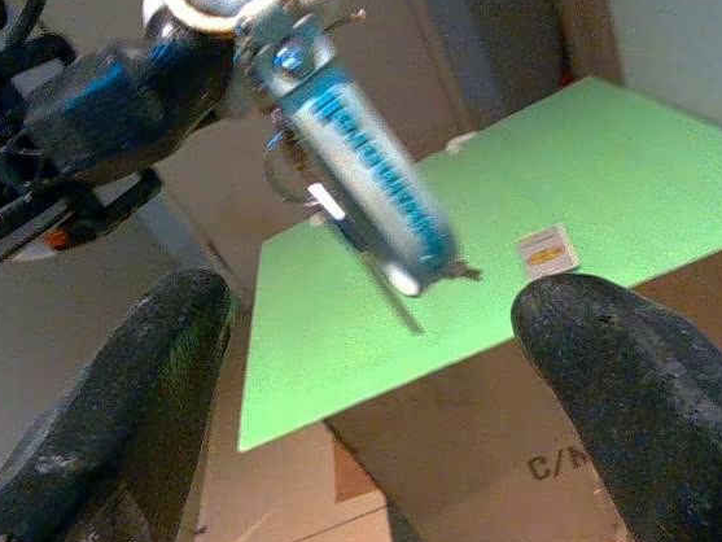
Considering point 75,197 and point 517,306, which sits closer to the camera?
point 517,306

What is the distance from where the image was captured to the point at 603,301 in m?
0.082

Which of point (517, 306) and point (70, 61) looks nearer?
point (517, 306)

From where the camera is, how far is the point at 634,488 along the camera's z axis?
0.239 feet

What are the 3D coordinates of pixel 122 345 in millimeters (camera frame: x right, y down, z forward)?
(-32, 10, 69)

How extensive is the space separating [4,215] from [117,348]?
124mm

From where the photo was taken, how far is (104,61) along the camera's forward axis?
14.5 centimetres

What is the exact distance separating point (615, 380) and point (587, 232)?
54.5 centimetres

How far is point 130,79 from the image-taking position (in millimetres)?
143

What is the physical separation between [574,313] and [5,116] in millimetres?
164

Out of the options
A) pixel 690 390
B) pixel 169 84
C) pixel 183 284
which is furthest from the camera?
pixel 169 84

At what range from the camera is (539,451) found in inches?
25.09

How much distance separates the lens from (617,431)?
7.5 cm

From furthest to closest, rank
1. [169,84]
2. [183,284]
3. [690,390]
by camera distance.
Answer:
[169,84] > [183,284] > [690,390]

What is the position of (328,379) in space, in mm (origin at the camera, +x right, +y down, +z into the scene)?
(-38, 125, 609)

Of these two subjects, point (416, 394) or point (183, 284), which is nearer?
point (183, 284)

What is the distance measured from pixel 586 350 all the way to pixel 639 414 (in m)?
0.013

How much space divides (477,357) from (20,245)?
1.456 ft

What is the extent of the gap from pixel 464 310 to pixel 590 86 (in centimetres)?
52.1

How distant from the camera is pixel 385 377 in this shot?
0.568 m

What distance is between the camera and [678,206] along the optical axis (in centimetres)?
54.1

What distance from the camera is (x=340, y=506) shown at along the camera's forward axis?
101.3 cm

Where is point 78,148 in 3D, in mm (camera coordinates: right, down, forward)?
(-81, -35, 147)
